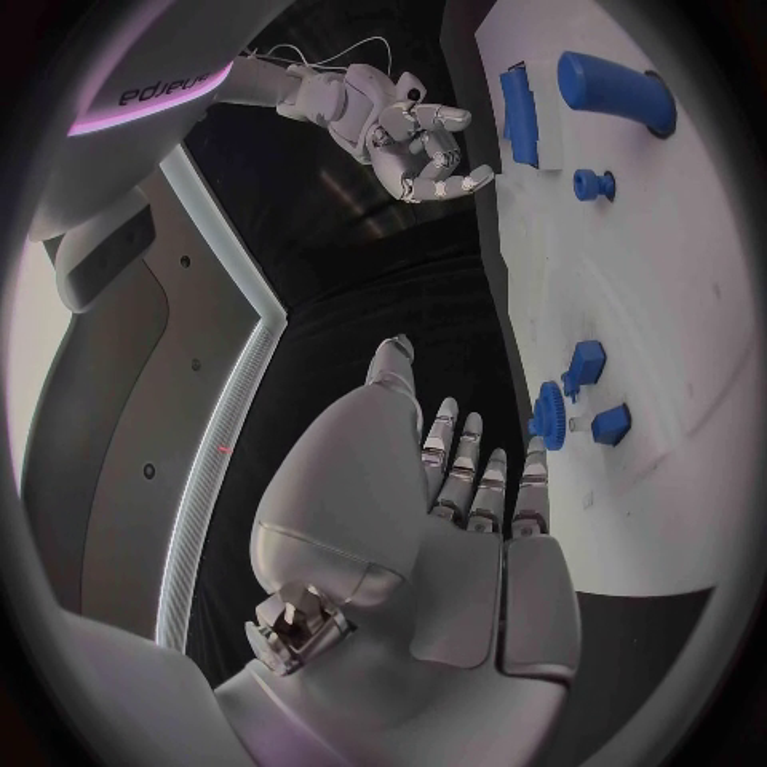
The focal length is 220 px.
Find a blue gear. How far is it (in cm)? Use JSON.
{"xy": [547, 422], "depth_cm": 18.3}
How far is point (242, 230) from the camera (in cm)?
126.2
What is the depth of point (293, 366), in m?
1.24
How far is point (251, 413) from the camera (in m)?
1.21
